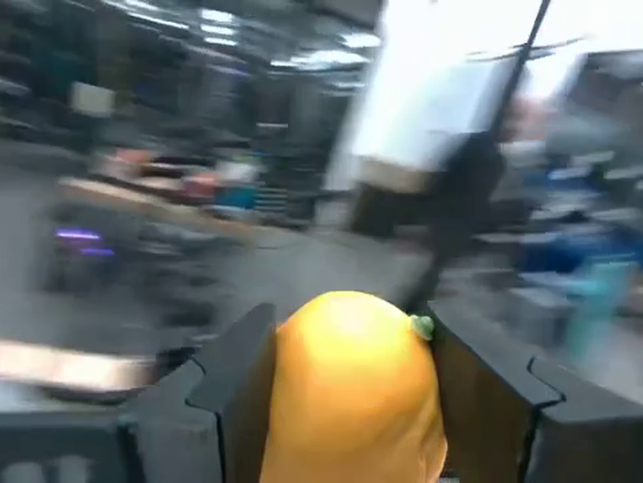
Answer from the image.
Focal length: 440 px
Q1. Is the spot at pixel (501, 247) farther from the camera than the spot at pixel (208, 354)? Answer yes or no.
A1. yes

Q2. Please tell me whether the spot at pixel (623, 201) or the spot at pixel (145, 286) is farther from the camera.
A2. spot at pixel (623, 201)

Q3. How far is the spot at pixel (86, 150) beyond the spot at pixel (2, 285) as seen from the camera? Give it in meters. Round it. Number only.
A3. 1.9

